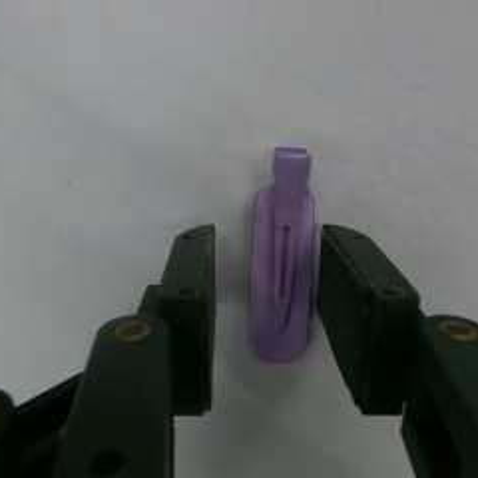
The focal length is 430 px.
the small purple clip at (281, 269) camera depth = 9 centimeters.
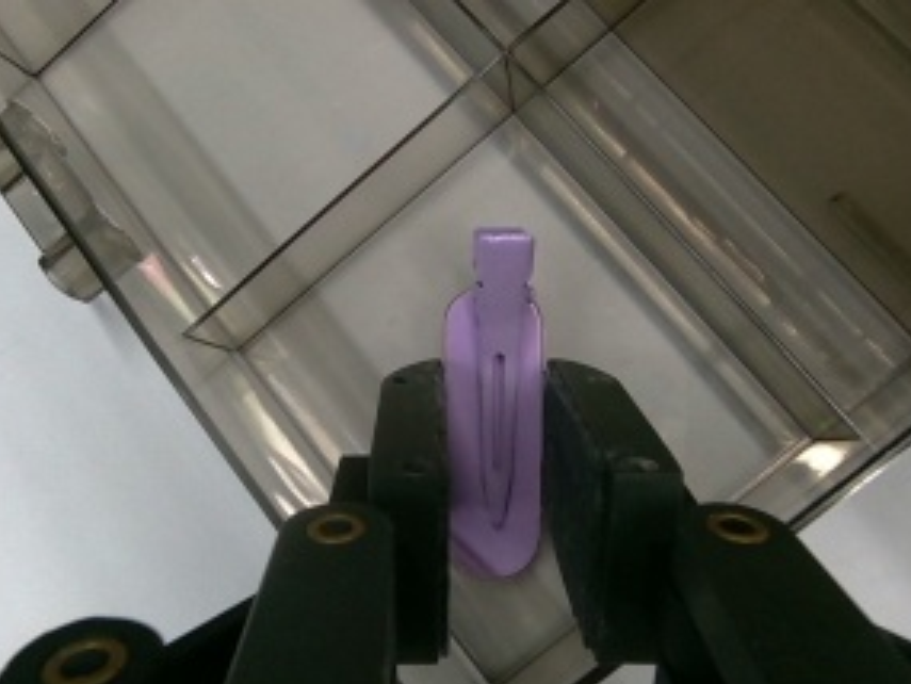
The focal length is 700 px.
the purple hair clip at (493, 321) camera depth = 9 centimeters.
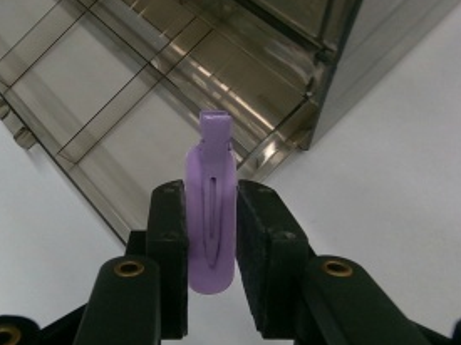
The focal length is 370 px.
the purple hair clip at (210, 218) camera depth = 9 centimeters.
